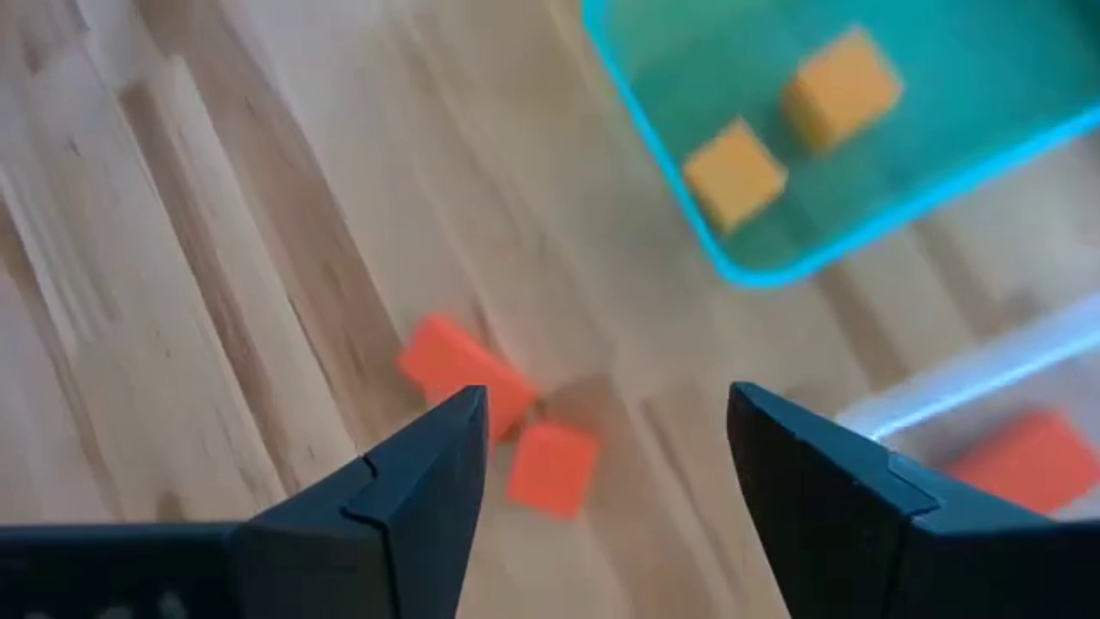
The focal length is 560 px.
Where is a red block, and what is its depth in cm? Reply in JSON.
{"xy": [1033, 465], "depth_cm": 20.5}
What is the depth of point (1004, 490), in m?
0.21
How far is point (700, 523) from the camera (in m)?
0.25
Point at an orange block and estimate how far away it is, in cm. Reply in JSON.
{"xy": [444, 360], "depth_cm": 24.9}
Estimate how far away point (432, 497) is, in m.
0.07
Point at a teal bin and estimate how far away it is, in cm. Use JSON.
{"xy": [994, 59], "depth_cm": 22.9}
